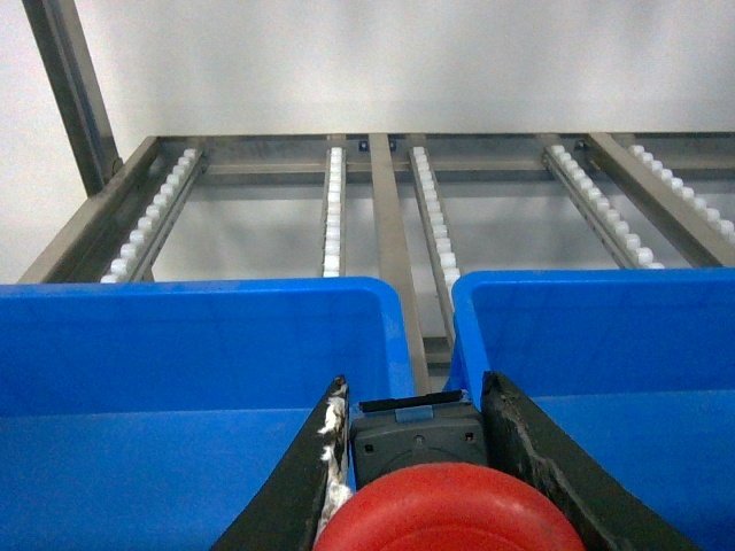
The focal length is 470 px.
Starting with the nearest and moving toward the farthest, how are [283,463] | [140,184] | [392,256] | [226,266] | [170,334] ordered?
1. [283,463]
2. [170,334]
3. [392,256]
4. [140,184]
5. [226,266]

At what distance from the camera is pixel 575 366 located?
1.438 ft

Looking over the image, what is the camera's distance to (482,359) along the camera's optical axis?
12.04 inches

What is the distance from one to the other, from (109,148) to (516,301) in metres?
0.75

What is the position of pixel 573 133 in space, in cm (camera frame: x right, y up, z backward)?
(41.2, 32.7, -98.0)

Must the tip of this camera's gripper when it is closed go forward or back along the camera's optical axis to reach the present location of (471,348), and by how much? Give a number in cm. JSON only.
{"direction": "forward", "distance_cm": 21.4}

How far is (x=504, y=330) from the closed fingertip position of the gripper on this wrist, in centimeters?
31.2

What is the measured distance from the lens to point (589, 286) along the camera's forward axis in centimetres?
37.1

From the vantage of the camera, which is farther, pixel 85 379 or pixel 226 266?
pixel 226 266

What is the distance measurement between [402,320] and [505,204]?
769mm

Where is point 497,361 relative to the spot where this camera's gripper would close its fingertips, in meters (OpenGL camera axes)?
(0.099, -0.044, -0.322)

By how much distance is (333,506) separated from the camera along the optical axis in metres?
0.08

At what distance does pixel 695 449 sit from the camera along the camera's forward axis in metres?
0.44

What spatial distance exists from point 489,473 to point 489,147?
3.237 ft

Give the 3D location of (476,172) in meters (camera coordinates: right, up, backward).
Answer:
(0.205, 0.244, -0.983)

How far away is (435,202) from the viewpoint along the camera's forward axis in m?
0.81

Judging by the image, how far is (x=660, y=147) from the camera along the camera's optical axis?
1.01m

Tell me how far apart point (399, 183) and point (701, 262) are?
55.6cm

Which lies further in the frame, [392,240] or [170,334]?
[392,240]

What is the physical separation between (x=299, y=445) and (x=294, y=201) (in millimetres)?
972

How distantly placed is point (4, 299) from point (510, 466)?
41.8 cm

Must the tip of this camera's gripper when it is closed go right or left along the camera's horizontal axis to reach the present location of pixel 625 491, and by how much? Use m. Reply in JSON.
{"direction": "right", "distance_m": 0.027}

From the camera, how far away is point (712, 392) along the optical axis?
483 mm

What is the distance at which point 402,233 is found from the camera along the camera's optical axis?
69.8 cm

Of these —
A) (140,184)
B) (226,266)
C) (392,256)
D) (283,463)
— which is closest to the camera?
(283,463)

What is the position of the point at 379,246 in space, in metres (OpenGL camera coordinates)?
(0.001, 0.060, -0.674)

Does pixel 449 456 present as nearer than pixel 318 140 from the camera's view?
Yes
